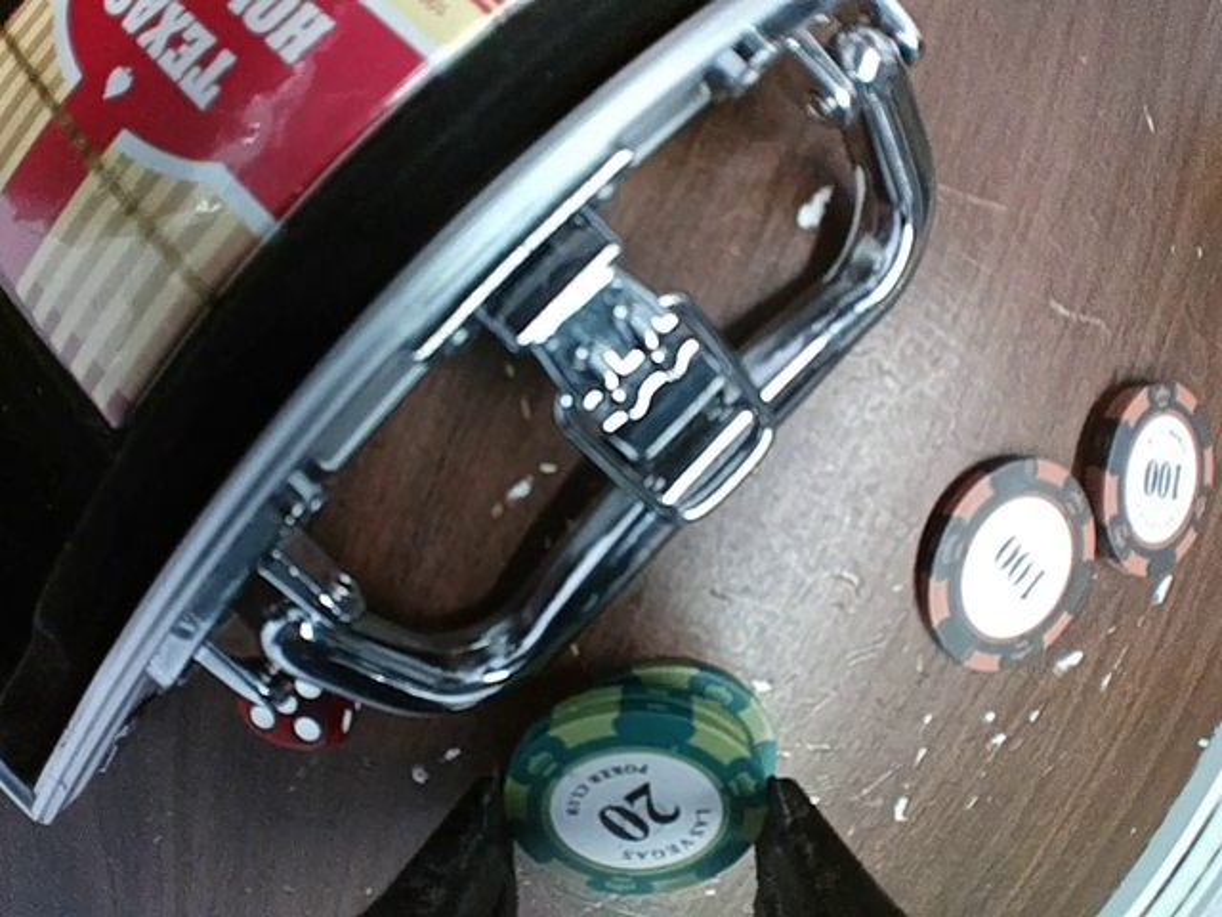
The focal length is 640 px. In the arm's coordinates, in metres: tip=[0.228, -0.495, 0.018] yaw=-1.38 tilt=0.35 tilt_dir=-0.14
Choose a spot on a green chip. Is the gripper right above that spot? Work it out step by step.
Green chip: pixel (634, 793)
Spot straight below the gripper: (634, 810)
Offset right in the picture ≈ 0.000 m
Offset up in the picture ≈ 0.009 m
Picture right, in the arm's axes = (cos(yaw), sin(yaw)) = (cos(-1.38), sin(-1.38)) = (0.190, -0.982)
Picture up, in the arm's axes = (-sin(yaw), cos(yaw)) = (0.982, 0.190)
Move = offset right · picture right + offset up · picture up = 0.000 · (0.190, -0.982) + 0.009 · (0.982, 0.190) = (0.009, 0.002) m
New position = tip + move = (0.228, -0.495) + (0.009, 0.002) = (0.237, -0.493) m
Length of the move = √(0.009² + 0.002²) = 0.009 m
Lined up (within 0.02 m)? 0.009 < 0.02, so yes
